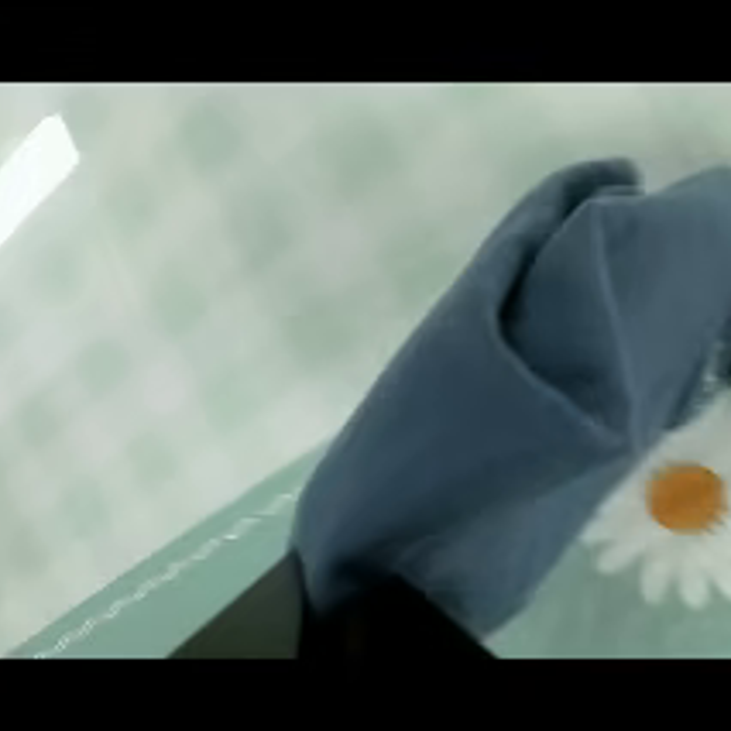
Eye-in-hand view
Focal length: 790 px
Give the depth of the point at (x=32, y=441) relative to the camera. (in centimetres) 62.6
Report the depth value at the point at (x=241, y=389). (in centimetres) 54.6
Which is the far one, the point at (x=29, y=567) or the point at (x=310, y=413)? point at (x=29, y=567)
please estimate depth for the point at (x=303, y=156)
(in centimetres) 51.5
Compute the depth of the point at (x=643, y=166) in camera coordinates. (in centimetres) 43.6
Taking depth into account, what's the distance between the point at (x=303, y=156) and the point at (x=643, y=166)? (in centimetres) 20.5
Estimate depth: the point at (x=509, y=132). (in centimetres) 46.3
